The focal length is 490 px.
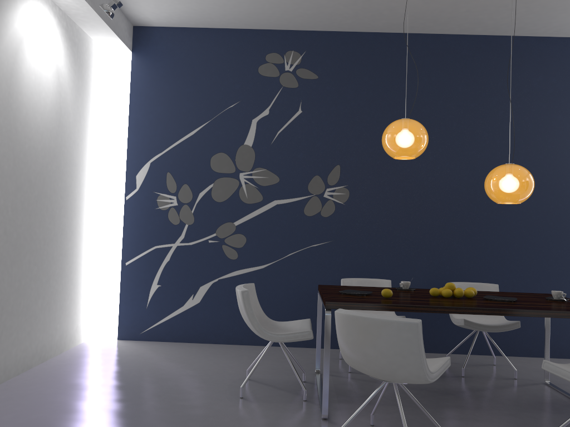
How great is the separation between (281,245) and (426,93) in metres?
2.31

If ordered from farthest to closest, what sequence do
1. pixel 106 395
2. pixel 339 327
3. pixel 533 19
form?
pixel 533 19 > pixel 106 395 > pixel 339 327

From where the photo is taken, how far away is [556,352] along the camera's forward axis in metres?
5.28

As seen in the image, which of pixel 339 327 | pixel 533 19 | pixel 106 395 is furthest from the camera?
pixel 533 19

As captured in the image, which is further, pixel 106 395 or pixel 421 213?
pixel 421 213

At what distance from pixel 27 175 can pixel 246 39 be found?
277 cm

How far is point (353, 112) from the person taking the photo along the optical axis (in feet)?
17.9

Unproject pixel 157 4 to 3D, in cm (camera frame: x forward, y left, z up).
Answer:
(500, 129, 212)

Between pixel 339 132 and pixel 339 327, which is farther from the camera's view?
pixel 339 132

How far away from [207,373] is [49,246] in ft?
5.98

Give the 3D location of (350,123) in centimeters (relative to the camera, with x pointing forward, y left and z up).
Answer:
(544, -73, 99)

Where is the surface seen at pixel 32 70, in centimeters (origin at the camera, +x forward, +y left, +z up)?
(405, 208, 118)

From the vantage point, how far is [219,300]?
5390 mm

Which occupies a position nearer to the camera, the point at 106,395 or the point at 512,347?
the point at 106,395

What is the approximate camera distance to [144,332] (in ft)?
17.7

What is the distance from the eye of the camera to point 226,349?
16.8 ft

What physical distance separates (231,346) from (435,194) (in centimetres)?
275

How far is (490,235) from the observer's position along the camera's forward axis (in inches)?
211

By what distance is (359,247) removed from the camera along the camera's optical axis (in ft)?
17.6

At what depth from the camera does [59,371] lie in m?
4.16

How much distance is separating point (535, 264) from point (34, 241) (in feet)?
16.3

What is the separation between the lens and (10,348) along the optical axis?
12.8 ft

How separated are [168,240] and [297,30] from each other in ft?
8.98
